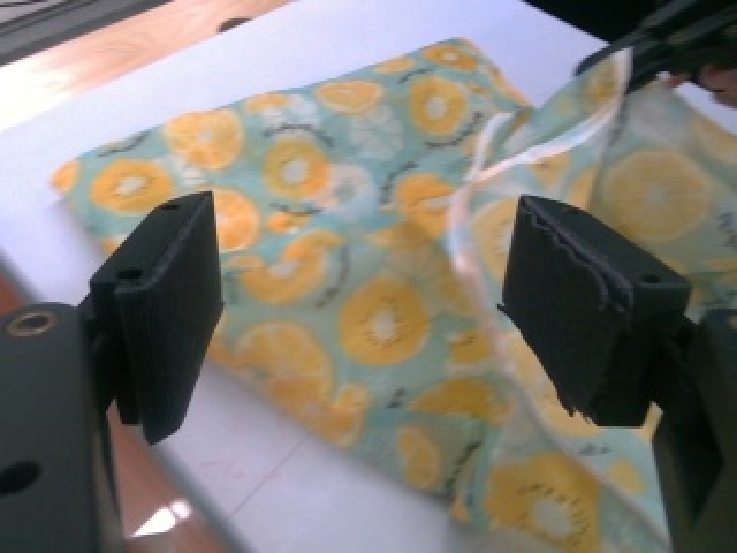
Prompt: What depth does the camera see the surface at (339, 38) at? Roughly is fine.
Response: 449 millimetres

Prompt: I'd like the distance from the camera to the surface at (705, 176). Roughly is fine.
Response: 285 millimetres

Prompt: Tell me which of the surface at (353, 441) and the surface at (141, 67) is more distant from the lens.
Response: the surface at (141, 67)

